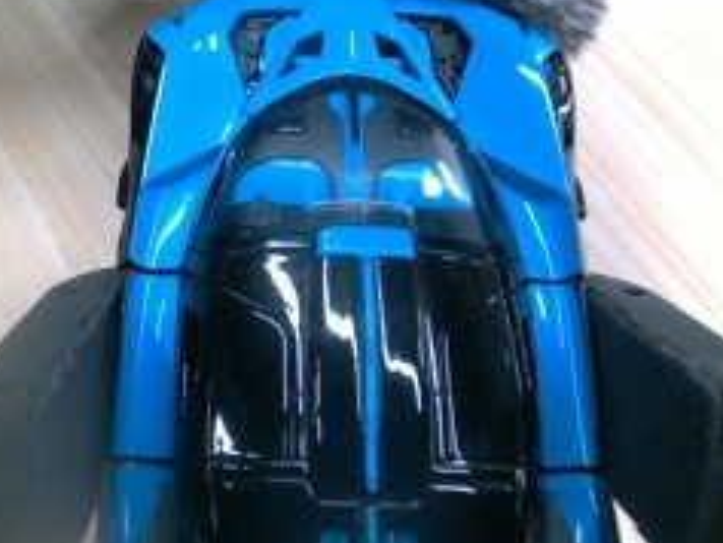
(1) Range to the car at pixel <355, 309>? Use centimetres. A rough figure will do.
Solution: The depth is 8 centimetres.
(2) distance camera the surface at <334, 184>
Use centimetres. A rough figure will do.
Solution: 8 centimetres, roughly.
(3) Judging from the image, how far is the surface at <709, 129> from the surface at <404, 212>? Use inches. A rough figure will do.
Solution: It's about 6 inches.
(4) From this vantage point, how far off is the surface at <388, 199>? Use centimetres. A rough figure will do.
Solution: 8 centimetres from the camera.
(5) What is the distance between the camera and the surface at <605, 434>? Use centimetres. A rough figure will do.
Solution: About 8 centimetres.
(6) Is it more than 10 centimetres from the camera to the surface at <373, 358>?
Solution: No
